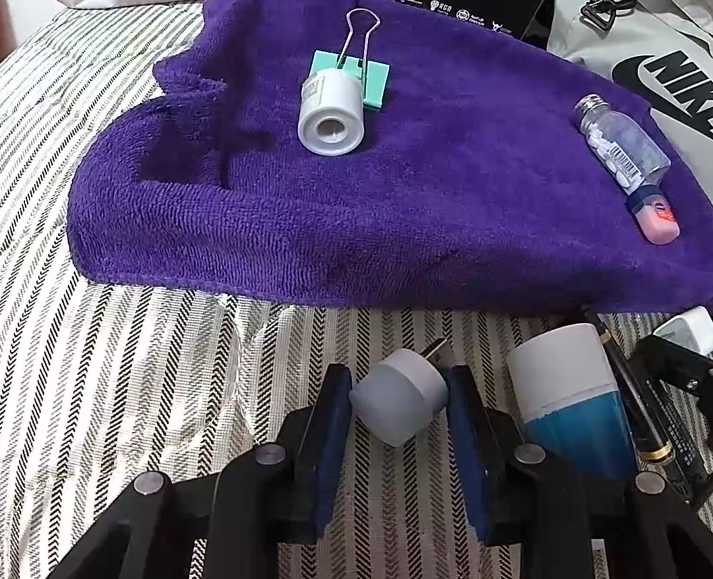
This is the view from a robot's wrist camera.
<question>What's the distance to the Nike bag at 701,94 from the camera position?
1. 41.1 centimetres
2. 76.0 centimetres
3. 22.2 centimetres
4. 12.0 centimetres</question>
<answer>3</answer>
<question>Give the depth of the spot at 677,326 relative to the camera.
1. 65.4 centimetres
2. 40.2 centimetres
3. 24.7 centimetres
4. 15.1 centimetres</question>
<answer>4</answer>
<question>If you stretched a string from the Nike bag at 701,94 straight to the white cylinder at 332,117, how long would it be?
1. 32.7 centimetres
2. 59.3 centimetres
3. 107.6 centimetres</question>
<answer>1</answer>
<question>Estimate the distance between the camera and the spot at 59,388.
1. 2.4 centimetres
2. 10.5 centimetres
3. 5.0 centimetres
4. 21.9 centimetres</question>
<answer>2</answer>
